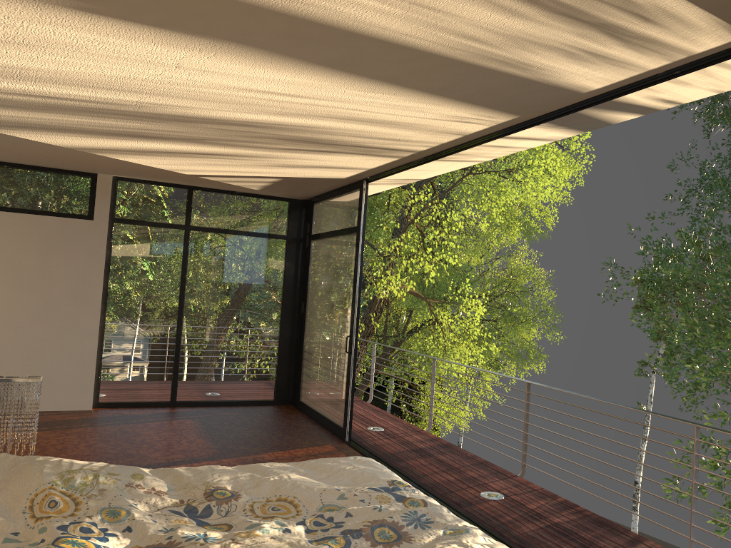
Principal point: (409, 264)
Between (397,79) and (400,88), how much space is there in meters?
0.14

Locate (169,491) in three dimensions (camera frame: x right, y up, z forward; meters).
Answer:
(-0.94, -0.88, 2.46)

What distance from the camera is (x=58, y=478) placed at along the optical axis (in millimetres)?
2244

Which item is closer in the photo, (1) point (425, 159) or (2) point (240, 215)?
(1) point (425, 159)

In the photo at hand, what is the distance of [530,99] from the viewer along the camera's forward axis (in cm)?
315

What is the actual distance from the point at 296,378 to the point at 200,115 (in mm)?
5087

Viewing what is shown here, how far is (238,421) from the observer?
6513 mm

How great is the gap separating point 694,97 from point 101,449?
5021 millimetres

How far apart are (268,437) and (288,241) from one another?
2548 mm

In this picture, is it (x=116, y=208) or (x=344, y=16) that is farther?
(x=116, y=208)

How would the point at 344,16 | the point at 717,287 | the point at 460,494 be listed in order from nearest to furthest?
the point at 344,16 → the point at 460,494 → the point at 717,287

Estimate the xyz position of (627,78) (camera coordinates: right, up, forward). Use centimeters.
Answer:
(99, 84, 286)

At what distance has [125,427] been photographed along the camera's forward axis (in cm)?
592

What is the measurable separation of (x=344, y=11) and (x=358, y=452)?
14.6 ft

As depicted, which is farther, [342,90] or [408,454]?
[408,454]

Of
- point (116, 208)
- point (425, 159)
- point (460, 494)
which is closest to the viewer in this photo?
point (460, 494)

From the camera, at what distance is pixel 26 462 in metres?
2.47

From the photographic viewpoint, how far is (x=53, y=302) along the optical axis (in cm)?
644

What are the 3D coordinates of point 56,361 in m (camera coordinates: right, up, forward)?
(-3.61, -0.99, 6.44)

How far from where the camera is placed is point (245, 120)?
314cm

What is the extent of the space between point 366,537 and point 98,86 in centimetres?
193

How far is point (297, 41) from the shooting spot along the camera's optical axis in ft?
6.74

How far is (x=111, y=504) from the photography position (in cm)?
216
